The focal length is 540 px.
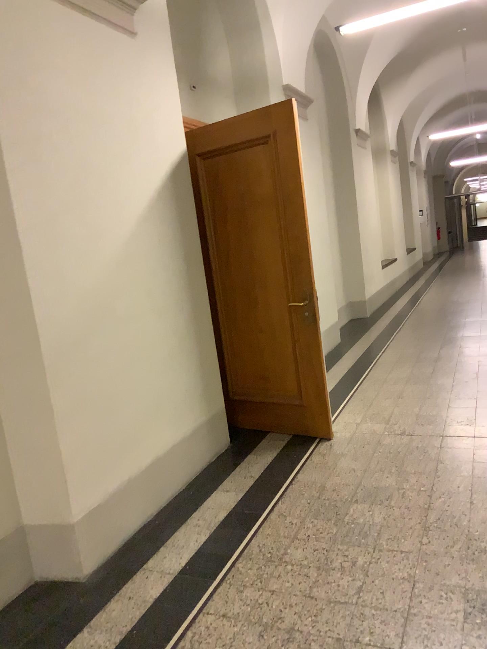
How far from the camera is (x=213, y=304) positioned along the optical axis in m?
4.25

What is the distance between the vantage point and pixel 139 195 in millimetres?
3197

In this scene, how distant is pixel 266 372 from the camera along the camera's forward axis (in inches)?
163

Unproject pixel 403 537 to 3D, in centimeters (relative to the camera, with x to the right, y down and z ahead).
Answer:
(76, 104, 255)

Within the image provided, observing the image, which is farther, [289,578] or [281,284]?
[281,284]

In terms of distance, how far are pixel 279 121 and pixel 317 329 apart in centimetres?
145

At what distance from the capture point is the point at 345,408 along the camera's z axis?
447cm

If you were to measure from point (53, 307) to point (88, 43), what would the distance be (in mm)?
1443

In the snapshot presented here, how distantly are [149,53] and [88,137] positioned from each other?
3.07 feet

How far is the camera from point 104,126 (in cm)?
292

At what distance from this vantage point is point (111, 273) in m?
2.92

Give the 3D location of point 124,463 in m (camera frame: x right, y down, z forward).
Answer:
(-0.64, 0.80, 2.93)

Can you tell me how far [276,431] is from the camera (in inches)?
163

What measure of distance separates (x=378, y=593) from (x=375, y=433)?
173cm

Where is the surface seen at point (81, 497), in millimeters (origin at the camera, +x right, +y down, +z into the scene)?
(-788, 878, 2639)

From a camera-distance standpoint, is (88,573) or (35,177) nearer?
(35,177)

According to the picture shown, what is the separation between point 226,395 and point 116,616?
7.03ft

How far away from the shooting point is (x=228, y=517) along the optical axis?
116 inches

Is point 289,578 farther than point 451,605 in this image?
Yes

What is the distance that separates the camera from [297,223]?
375 cm

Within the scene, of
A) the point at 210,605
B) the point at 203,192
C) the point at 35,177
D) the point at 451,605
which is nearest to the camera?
the point at 451,605

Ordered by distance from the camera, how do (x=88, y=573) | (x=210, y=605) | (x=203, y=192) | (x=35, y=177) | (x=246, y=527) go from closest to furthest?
(x=210, y=605)
(x=35, y=177)
(x=88, y=573)
(x=246, y=527)
(x=203, y=192)

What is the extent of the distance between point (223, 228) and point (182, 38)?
1.52 m
